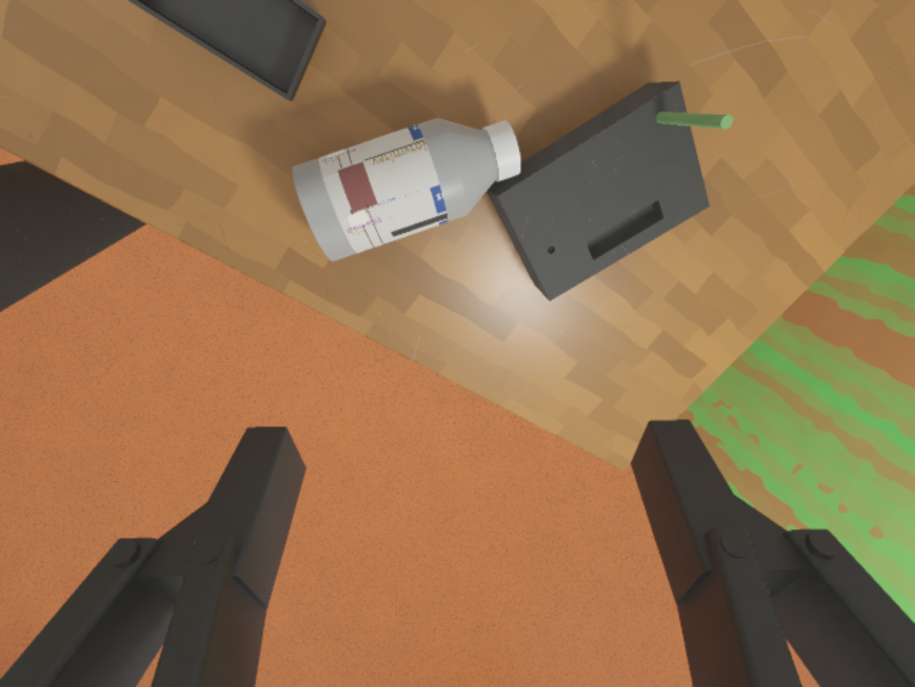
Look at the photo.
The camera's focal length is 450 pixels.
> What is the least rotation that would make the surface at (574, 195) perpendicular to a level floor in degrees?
90
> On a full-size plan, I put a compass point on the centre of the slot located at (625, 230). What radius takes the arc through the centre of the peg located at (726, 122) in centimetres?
6.7
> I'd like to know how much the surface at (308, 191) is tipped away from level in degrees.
37
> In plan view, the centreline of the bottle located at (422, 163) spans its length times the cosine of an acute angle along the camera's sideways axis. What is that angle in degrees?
16
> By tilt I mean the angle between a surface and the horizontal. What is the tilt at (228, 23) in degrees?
0
